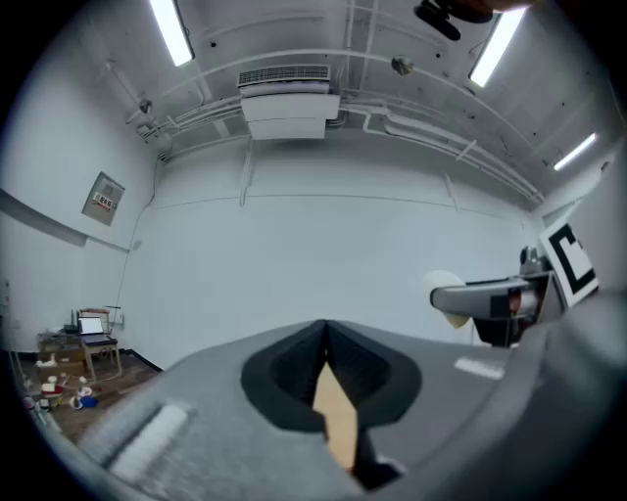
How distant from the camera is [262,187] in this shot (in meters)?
1.358

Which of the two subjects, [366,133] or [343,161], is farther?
[366,133]

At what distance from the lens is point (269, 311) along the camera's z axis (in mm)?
1084

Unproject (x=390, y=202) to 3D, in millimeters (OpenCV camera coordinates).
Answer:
(739, -481, 1373)

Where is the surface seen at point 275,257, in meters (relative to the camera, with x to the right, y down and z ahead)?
(-0.344, 0.071, 1.193)

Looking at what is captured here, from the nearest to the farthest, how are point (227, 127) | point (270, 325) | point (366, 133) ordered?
1. point (270, 325)
2. point (227, 127)
3. point (366, 133)

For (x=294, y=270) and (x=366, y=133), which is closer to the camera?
(x=294, y=270)

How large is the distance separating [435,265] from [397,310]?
61.1 cm

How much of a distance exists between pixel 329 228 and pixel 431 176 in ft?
5.207

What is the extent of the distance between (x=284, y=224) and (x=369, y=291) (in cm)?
91.8

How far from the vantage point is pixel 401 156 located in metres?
1.576

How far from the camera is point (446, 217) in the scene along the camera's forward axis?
1369mm

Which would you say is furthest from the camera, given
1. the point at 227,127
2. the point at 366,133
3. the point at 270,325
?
the point at 366,133

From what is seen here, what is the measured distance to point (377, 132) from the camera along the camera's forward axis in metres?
1.162

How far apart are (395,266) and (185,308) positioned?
1.937 metres

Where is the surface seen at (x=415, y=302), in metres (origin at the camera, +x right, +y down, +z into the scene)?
(0.873, 0.477, 1.130)

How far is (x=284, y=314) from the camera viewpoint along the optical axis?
42.65 inches

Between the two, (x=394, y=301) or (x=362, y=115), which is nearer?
(x=394, y=301)

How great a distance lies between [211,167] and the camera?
1.421 m

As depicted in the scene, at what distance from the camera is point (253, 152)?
1384 millimetres

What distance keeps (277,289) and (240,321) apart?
0.416 m

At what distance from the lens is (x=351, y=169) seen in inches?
57.59

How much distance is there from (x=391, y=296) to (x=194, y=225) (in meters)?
1.980
